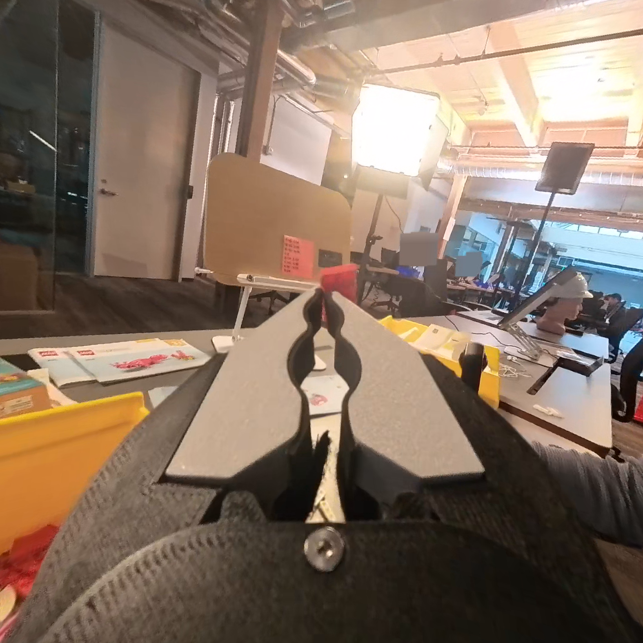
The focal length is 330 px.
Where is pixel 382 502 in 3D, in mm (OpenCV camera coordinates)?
(14, 41, 75)

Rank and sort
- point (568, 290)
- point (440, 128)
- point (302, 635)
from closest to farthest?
point (302, 635)
point (440, 128)
point (568, 290)

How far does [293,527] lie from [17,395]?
379 mm

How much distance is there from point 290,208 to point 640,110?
514.6 centimetres

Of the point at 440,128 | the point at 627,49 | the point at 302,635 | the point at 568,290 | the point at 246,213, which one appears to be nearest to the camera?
the point at 302,635

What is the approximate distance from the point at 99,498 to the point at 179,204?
455.3 centimetres

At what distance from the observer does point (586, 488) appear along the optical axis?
0.389 meters

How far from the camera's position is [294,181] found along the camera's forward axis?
67.8 centimetres

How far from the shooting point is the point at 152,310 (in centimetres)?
291.9

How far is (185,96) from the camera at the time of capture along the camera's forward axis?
3.745 m

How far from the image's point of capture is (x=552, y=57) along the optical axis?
3663mm

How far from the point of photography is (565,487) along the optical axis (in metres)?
0.394

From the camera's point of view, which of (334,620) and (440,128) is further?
(440,128)

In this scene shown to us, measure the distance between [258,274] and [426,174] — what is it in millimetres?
692

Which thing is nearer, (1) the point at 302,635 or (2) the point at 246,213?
(1) the point at 302,635

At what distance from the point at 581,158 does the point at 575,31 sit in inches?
91.08

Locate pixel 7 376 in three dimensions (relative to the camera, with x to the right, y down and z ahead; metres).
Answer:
(-0.306, 0.053, 0.329)

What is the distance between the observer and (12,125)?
293.4 cm

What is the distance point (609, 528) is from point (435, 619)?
0.503 meters

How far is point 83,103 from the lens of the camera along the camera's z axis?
10.774 ft

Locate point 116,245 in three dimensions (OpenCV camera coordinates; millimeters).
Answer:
(-2252, -849, 3681)

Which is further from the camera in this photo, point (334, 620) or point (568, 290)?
point (568, 290)

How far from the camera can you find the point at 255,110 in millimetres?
2916
